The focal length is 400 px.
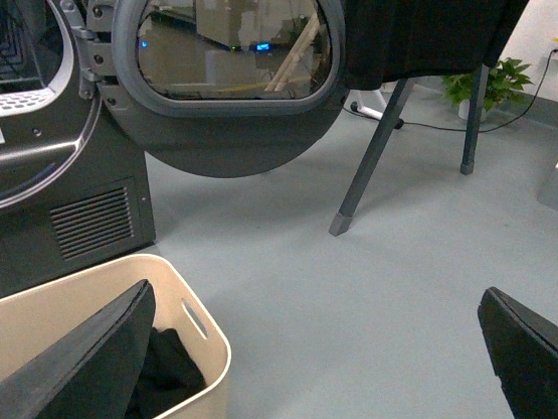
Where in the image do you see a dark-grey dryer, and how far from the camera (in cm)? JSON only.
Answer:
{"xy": [46, 175], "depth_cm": 77.4}

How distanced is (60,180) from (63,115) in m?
0.13

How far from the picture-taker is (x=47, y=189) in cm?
78.8

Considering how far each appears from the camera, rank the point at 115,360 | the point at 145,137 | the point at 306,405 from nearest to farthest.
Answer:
the point at 115,360 → the point at 306,405 → the point at 145,137

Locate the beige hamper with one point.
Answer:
(201, 378)

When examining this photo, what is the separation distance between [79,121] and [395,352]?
75.2 cm

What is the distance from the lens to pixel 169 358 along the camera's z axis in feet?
1.91

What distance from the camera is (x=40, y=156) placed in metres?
0.75

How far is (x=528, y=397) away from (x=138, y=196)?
0.89 meters

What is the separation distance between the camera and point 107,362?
0.248 ft

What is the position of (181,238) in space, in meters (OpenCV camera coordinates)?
(-0.267, 0.079, 1.095)

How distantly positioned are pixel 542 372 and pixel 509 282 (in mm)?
1072

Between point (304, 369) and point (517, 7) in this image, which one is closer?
point (304, 369)

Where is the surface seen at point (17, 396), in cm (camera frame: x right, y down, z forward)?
(-4.1, 2.9, 6.1)

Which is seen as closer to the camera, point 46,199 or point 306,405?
point 306,405

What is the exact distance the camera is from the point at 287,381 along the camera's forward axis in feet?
2.28

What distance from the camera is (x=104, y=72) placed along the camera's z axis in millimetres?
703

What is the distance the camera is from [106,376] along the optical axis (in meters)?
0.08

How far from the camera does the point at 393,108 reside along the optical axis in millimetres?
975
